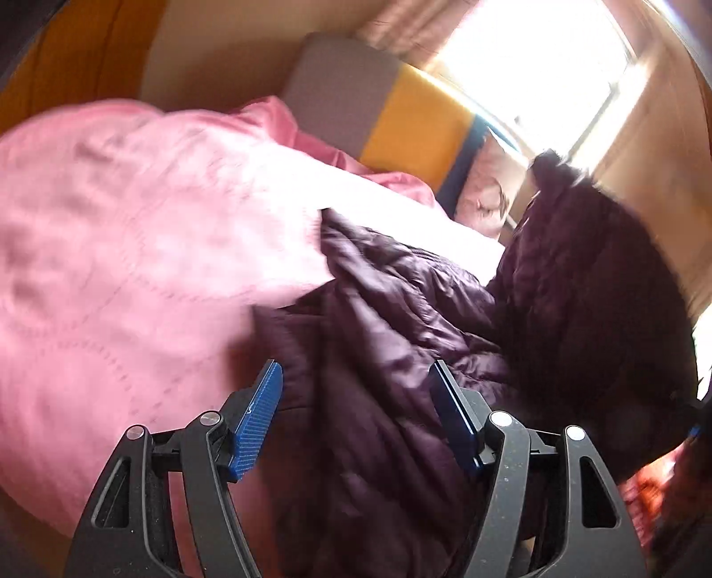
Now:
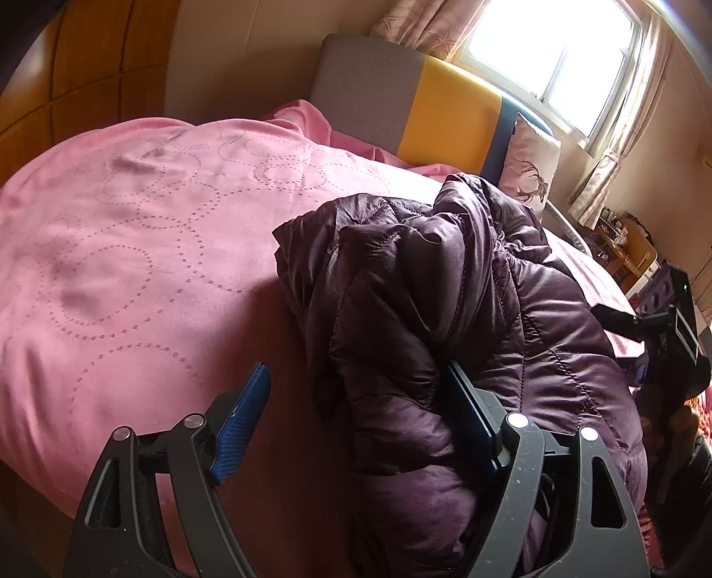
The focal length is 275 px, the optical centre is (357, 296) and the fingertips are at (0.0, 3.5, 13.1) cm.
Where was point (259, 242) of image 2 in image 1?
[199, 244]
